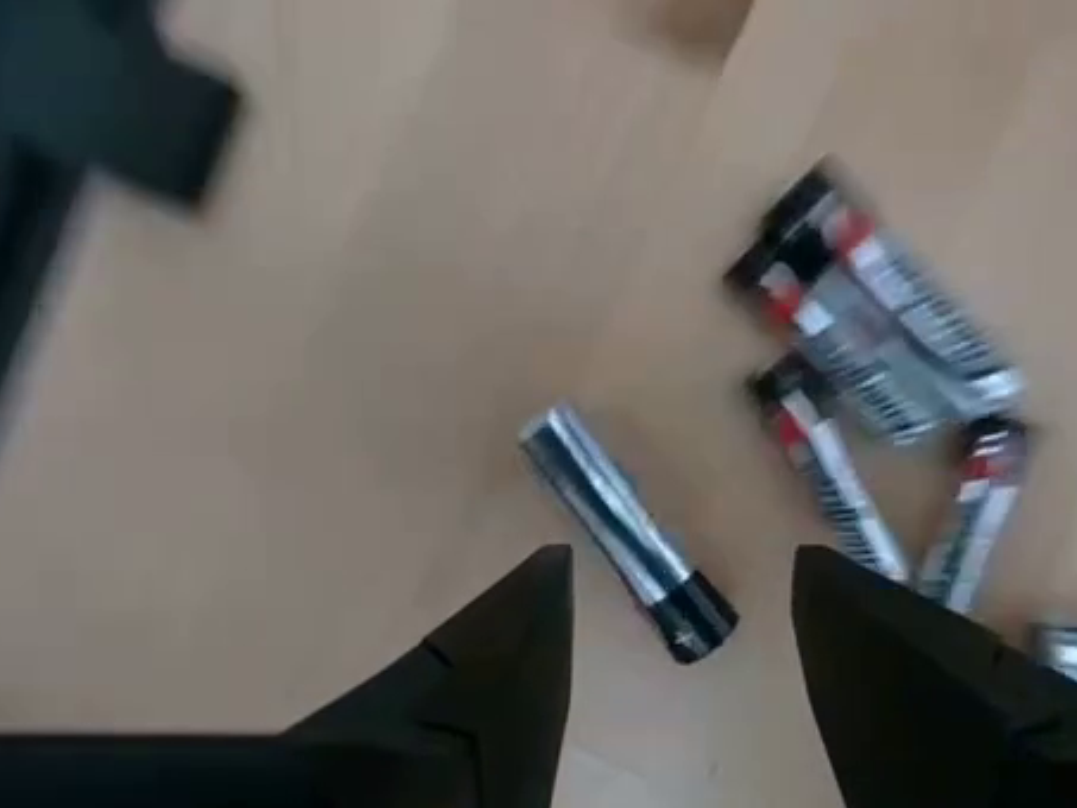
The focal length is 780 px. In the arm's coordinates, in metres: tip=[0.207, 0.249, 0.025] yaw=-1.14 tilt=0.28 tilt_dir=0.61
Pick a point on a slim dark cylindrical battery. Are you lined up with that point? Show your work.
Slim dark cylindrical battery: pixel (681, 597)
Spot straight below the gripper: (678, 514)
Gap right in the image ~ 0.000 m
Gap up in the image ~ -0.013 m
Image right, in the arm's axes = (cos(yaw), sin(yaw)) = (cos(-1.14), sin(-1.14)) = (0.418, -0.909)
Image up, in the arm's axes = (-sin(yaw), cos(yaw)) = (0.909, 0.418)
Move = gap right * image right + gap up * image up = 0.000 * (0.418, -0.909) + (-0.013) * (0.909, 0.418) = (-0.012, -0.005) m
Target = tip + move = (0.207, 0.249) + (-0.012, -0.005) = (0.195, 0.244) m
Distance to move = sqrt((-0.012)**2 + (-0.005)**2) = 0.013 m
Lined up (within 0.02 m)? 0.013 < 0.02, so yes
